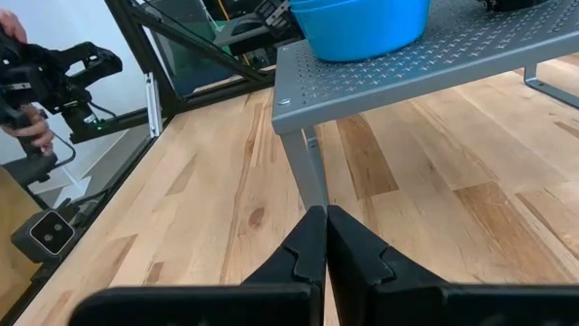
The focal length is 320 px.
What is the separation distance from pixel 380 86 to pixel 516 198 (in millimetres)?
170

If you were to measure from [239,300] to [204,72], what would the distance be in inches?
33.89

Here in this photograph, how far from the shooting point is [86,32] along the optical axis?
2.33 m

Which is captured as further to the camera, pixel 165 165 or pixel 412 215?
pixel 165 165

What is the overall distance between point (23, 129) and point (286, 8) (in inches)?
17.45

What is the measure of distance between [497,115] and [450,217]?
186mm

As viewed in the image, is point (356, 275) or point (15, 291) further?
point (15, 291)

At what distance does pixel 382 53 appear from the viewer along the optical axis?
238mm

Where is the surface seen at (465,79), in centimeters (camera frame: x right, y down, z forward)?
(11.0, -5.2, 19.5)

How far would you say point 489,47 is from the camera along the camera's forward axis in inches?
7.96

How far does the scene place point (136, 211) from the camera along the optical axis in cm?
43.8

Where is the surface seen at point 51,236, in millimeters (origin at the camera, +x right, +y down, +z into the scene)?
(-290, 90, 386)

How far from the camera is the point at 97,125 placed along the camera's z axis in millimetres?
794

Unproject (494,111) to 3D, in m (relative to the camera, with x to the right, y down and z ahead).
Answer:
(0.255, -0.064, 0.385)

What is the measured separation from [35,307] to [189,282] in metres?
0.18

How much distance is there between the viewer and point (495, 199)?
0.27 m

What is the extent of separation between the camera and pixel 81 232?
425mm

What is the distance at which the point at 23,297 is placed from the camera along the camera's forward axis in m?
0.35

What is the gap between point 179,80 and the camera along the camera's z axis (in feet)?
2.56

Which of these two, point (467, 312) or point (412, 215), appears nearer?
point (467, 312)

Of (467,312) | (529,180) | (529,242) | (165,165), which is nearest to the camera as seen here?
(467,312)

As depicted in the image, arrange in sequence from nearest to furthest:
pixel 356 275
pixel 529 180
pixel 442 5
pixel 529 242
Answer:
pixel 356 275, pixel 529 242, pixel 529 180, pixel 442 5

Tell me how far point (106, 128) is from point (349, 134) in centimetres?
63.8
